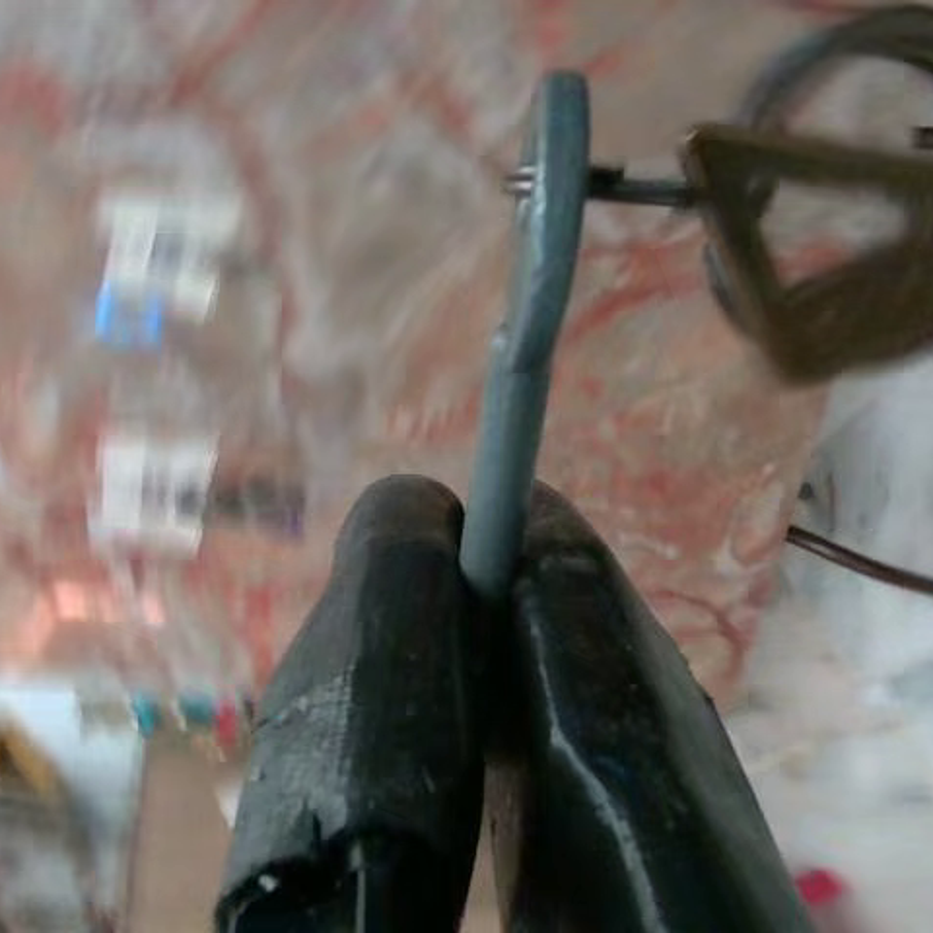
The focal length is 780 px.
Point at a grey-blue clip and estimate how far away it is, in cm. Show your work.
Location: (543, 315)
Opposite edges: (491, 603), (565, 73)
Apparent span = √((565 - 491)² + (603 - 73)²) = 535 px
Actual span ≈ 5.0 cm
Distance = focal length × actual span / apparent span = 780 × 5.0 / 535 = 7.3 cm
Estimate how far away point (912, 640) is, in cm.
86.9
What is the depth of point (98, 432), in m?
0.600
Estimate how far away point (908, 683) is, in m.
0.872
